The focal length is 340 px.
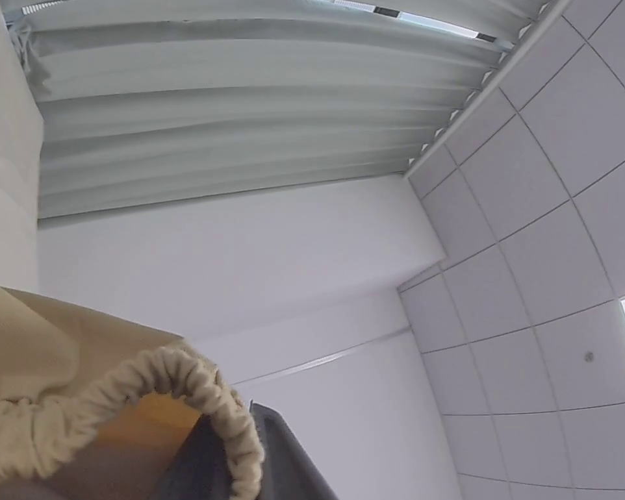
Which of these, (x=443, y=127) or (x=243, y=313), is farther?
(x=443, y=127)

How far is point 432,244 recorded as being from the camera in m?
2.80

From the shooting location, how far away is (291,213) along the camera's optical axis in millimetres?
2372

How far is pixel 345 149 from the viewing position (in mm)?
2214

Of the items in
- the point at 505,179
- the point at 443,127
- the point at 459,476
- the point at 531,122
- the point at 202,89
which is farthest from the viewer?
the point at 459,476

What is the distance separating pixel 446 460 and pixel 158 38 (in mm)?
3847

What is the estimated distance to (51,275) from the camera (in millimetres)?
1599

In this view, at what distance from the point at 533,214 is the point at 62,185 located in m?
2.75

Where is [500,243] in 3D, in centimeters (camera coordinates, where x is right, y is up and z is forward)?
(132.0, 3.7, 228.0)

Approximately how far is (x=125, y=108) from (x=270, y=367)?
2079 millimetres

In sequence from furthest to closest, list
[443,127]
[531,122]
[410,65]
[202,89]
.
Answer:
[443,127]
[531,122]
[410,65]
[202,89]

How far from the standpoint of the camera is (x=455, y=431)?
286.8 centimetres

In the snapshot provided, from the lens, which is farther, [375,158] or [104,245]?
[375,158]

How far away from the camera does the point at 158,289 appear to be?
188.7 centimetres

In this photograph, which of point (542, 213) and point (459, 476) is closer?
point (542, 213)

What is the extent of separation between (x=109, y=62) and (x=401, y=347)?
3.09m

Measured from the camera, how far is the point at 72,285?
1.65m

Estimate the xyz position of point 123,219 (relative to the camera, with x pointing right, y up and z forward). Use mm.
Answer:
(-1163, 189, 1868)

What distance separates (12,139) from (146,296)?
4.194 ft

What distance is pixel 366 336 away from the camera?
2.99 metres

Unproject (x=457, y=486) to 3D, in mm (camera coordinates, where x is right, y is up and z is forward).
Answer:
(1516, -2269, 2879)

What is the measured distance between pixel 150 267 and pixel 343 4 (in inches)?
68.26

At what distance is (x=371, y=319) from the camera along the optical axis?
3.06 metres
